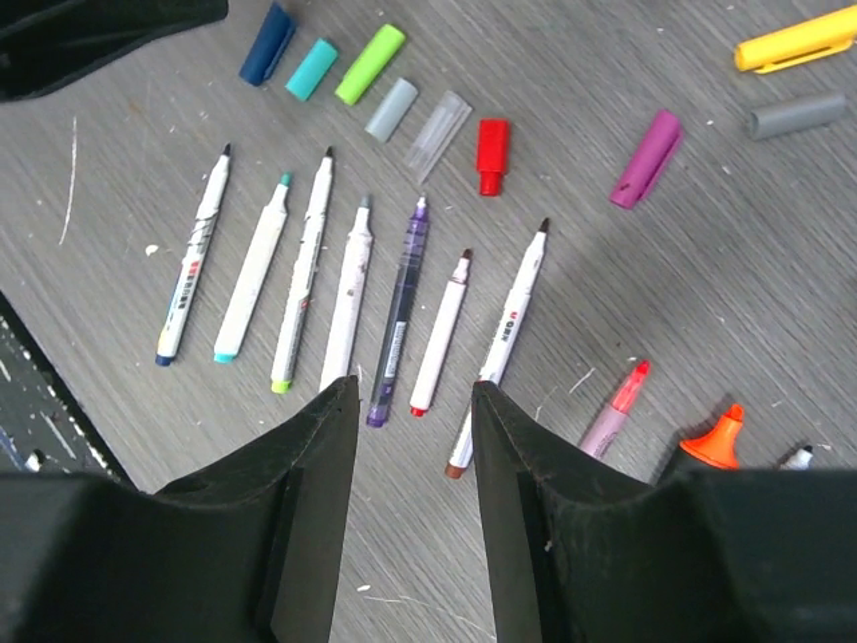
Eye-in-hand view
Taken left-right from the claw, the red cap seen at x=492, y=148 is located 0.035 m to the right.
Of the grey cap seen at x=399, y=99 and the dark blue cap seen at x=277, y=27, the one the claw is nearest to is the grey cap.
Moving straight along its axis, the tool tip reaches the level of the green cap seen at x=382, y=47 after 0.182 m.
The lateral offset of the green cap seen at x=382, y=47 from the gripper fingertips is 0.017 m to the left.
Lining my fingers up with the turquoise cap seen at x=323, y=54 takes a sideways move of 0.047 m to the left.
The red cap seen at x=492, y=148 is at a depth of 0.241 m.
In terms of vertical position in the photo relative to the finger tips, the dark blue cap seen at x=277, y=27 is further up.
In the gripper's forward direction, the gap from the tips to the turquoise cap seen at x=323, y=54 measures 0.191 m.
